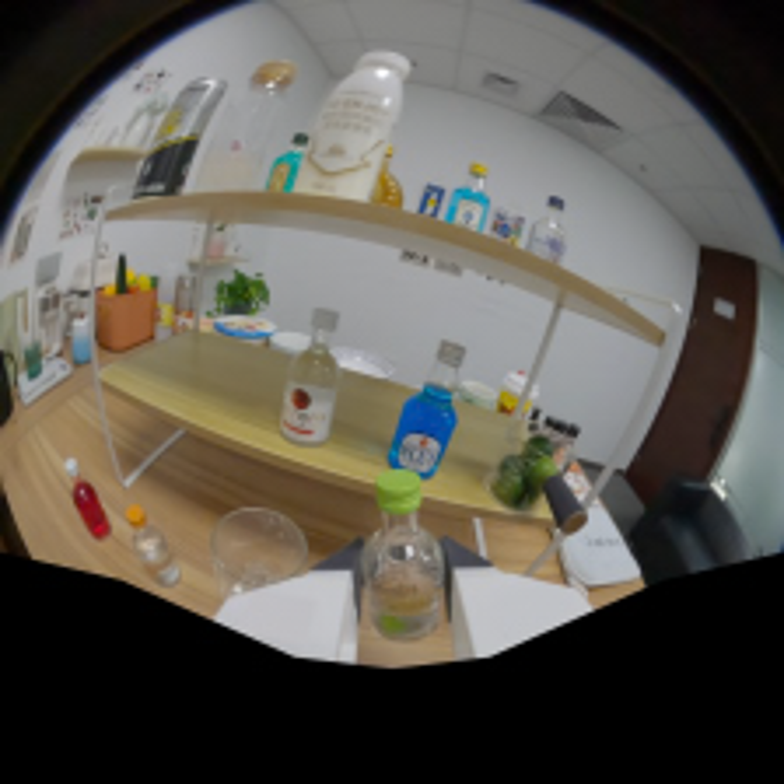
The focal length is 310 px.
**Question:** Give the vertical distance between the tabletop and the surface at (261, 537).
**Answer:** 4.1 inches

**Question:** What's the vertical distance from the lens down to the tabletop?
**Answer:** 11.7 inches

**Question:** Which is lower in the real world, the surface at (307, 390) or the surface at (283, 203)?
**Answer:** the surface at (307, 390)

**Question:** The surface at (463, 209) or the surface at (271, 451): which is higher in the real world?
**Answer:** the surface at (463, 209)

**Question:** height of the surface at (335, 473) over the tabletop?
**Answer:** 6.2 inches

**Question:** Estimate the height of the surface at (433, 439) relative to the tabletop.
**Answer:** 7.7 inches

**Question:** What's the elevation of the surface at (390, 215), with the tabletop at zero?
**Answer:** 12.7 inches

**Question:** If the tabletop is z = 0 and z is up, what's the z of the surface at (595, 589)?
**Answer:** 0.0 inches

